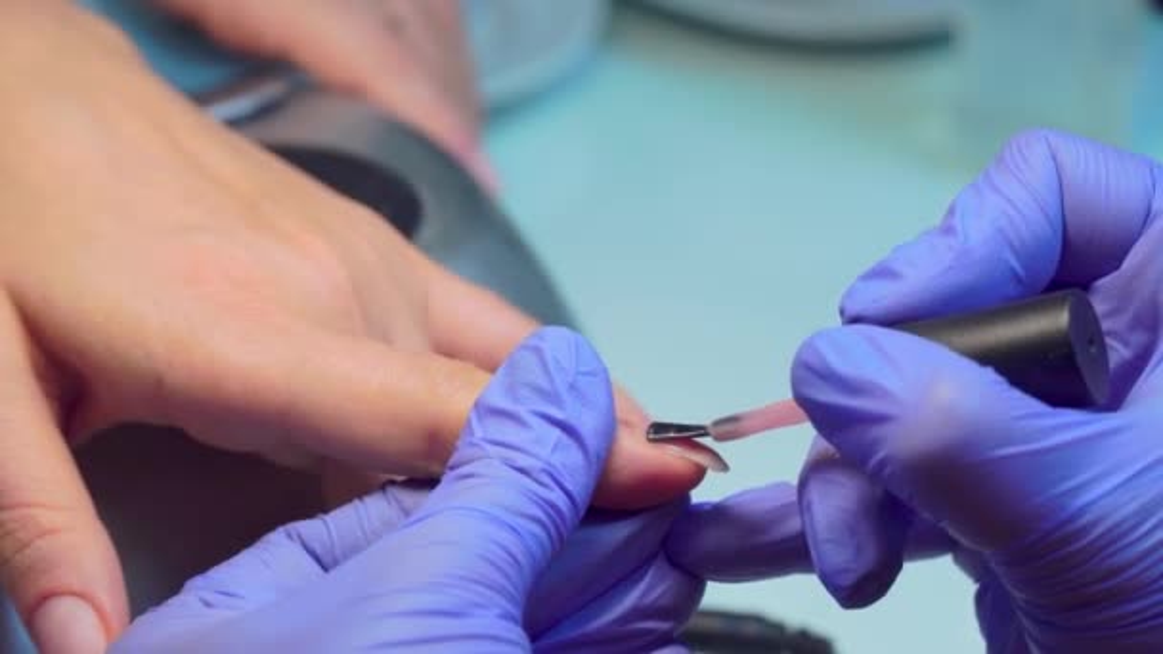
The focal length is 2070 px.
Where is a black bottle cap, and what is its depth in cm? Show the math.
Position in the image: (1033, 347)
Endpoints: (896, 326), (1108, 364)
Size in the image = √((1108 - 896)² + (364 - 326)²) = 215 px
True size ≈ 3.1 cm
Distance from the camera = focal length · true size / size in the image = 2070 · 3.1 / 215 = 29.8 cm
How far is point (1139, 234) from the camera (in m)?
0.332
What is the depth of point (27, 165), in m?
0.374
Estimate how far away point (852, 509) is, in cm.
31.2
